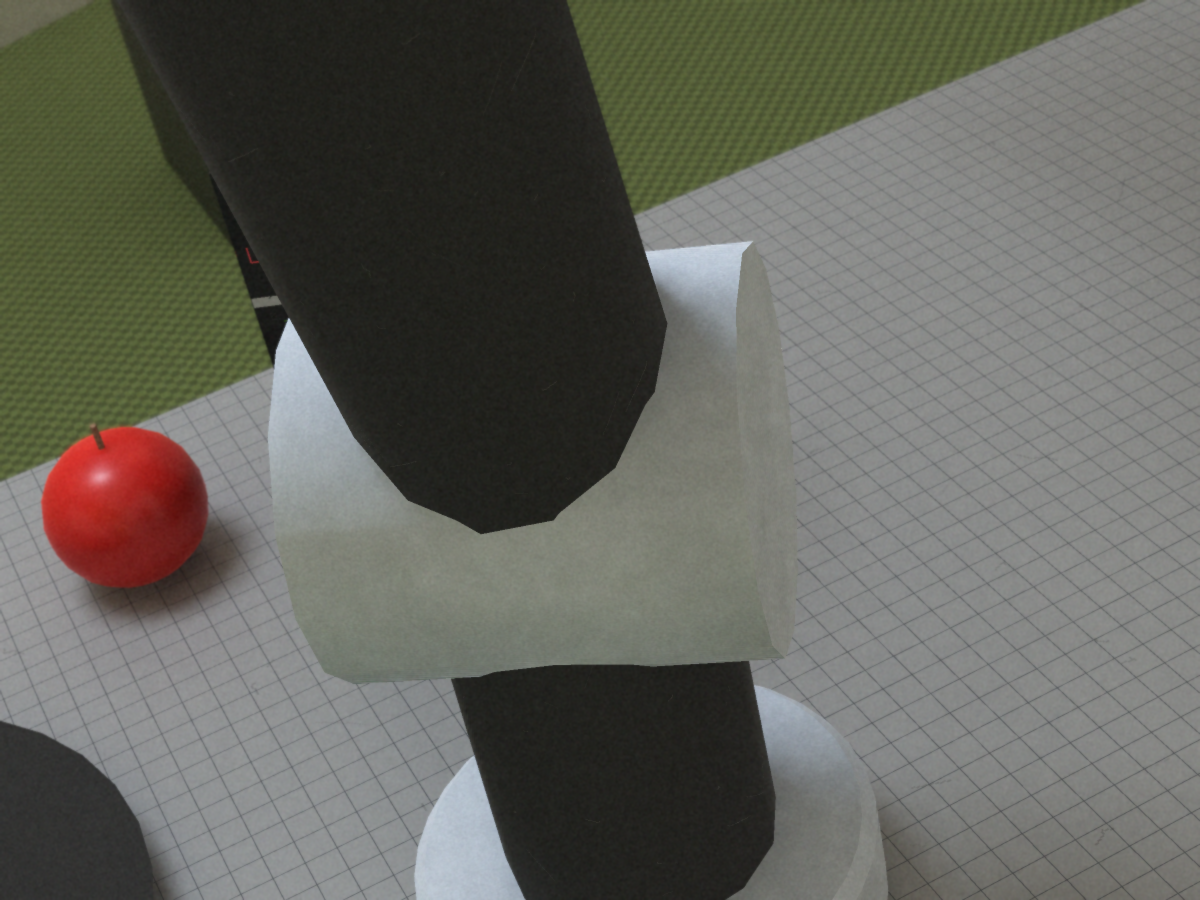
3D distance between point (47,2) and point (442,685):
250 cm.
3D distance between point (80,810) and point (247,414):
24 cm.
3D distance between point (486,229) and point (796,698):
32 cm.
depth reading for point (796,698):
71 cm.
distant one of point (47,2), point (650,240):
Point (47,2).
